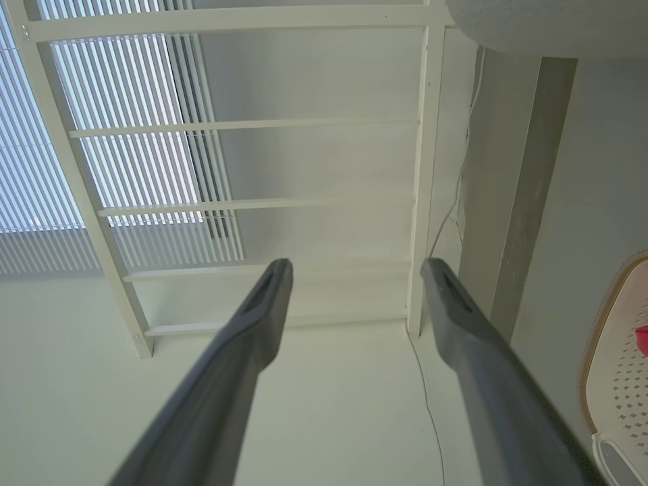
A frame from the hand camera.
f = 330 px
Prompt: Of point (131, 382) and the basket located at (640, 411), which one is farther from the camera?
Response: point (131, 382)

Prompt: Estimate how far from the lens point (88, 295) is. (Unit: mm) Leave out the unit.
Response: 1170

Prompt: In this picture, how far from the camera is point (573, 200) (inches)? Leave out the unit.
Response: 23.6

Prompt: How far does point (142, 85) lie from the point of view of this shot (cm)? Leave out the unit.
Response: 80.3

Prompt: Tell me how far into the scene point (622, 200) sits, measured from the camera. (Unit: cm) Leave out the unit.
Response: 48.6

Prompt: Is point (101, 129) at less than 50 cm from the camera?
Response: no

